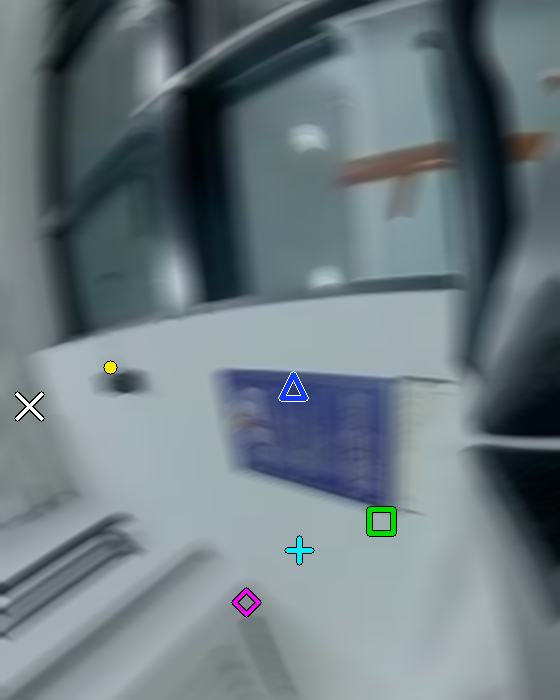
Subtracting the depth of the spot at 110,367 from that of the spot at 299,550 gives -498 mm.
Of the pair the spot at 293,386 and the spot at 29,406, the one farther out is the spot at 29,406.
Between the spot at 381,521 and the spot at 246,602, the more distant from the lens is the spot at 246,602.
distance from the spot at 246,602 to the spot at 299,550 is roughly 573 mm
